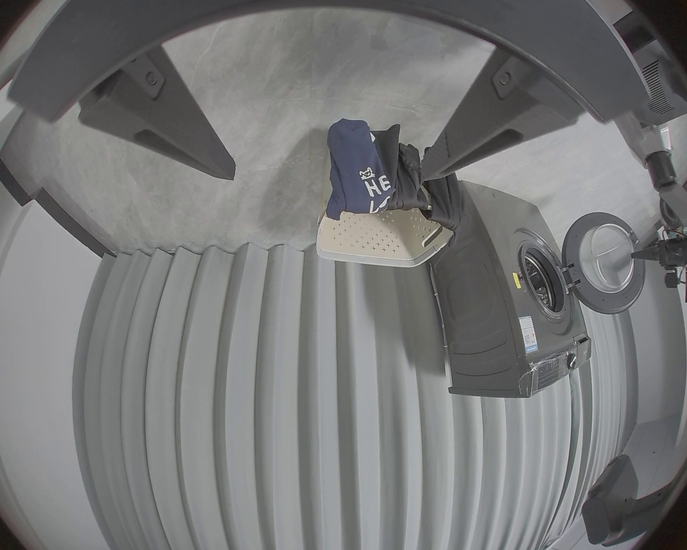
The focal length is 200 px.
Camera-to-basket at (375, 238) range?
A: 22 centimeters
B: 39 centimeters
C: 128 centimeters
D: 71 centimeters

D

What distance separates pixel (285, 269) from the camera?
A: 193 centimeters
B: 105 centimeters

B

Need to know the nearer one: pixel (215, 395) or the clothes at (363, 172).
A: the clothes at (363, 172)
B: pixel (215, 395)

A

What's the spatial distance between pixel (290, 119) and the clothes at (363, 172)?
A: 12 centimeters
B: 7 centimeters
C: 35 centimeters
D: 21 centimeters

C

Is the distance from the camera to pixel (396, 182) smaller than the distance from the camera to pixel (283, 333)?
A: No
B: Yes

B

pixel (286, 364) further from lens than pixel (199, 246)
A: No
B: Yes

A

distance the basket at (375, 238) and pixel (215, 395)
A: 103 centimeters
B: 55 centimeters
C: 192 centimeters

A

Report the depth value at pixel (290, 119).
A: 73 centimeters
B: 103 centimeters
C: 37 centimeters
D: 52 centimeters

D

